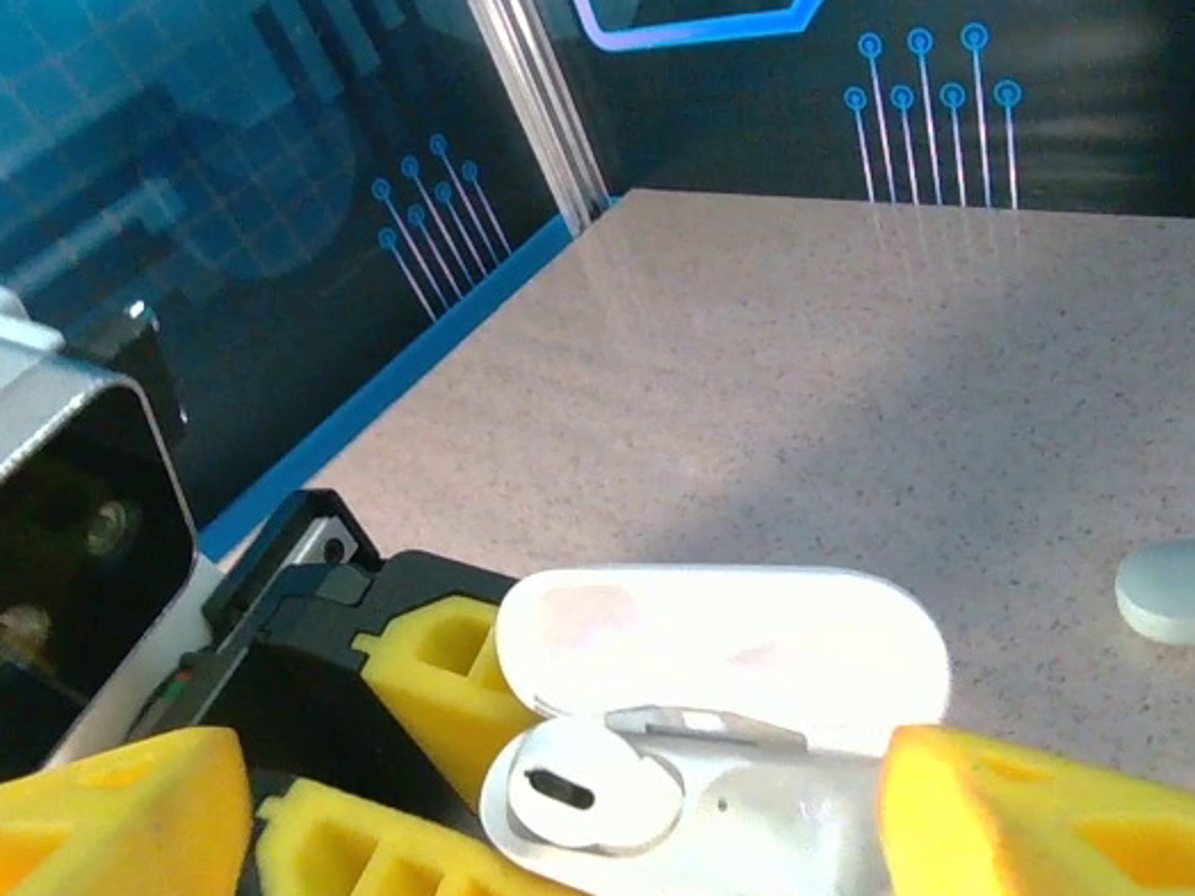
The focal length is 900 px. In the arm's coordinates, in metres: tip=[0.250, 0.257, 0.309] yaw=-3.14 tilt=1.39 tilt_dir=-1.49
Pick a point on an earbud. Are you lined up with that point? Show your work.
Earbud: pixel (582, 787)
Spot straight below the gripper: (630, 871)
Offset right in the picture ≈ -0.004 m
Offset up in the picture ≈ 0.008 m
Picture right, in the arm's axes = (cos(yaw), sin(yaw)) = (cos(-3.14), sin(-3.14)) = (-1.000, -0.002)
Picture up, in the arm's axes = (-sin(yaw), cos(yaw)) = (0.002, -1.000)
Move = offset right * picture right + offset up * picture up = -0.004 * (-1.000, -0.002) + 0.008 * (0.002, -1.000) = (0.004, -0.008) m
Goal = tip + move = (0.250, 0.257) + (0.004, -0.008) = (0.254, 0.249) m
Length of the move = sqrt(0.004^2 + (-0.008)^2) = 0.009 m
Lined up (within 0.02 m)? 0.009 < 0.02, so yes
